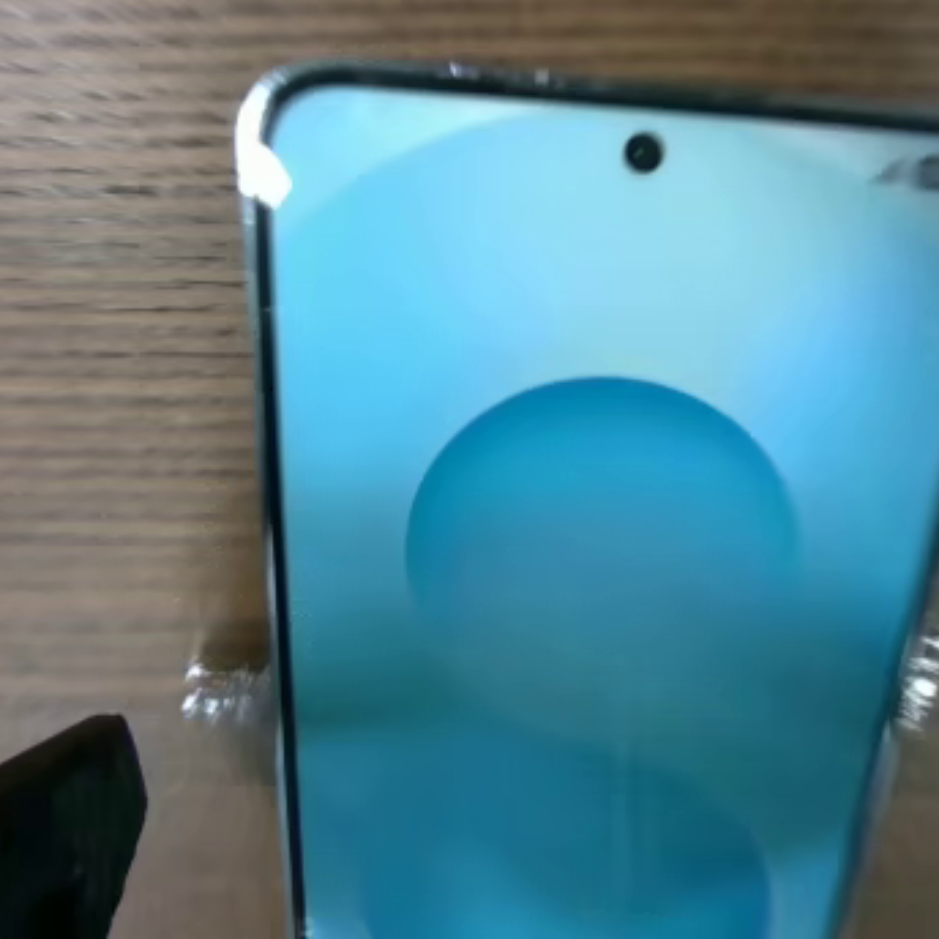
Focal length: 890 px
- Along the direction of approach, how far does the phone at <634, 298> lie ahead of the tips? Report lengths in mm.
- about 8 mm
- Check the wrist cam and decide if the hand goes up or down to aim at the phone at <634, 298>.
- up
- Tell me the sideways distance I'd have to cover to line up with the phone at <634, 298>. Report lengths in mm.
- right by 6 mm
